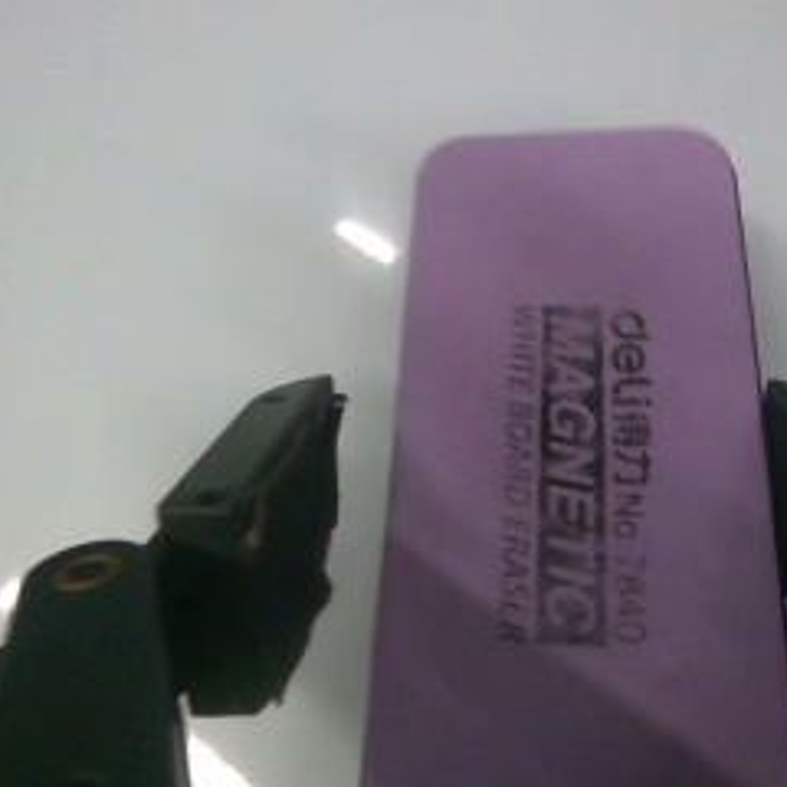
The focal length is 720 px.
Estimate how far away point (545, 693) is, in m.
0.07
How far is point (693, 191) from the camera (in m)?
0.10
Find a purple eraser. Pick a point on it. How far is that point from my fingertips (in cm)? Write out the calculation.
Where the fingertips would meet: at (530, 434), depth ≈ 11.2 cm
Purple eraser: at (585, 660), depth ≈ 7.5 cm
Forward = object depth - fingertip depth = 7.5 - 11.2 = -3.7 cm
Right of the fingertips ≈ 0.3 cm
Down from the fingertips ≈ 2.2 cm
Distance = √(forward² + right² + down²) = √((-3.7)² + 0.3² + 2.2²) = 4.3 cm
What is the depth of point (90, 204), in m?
0.16
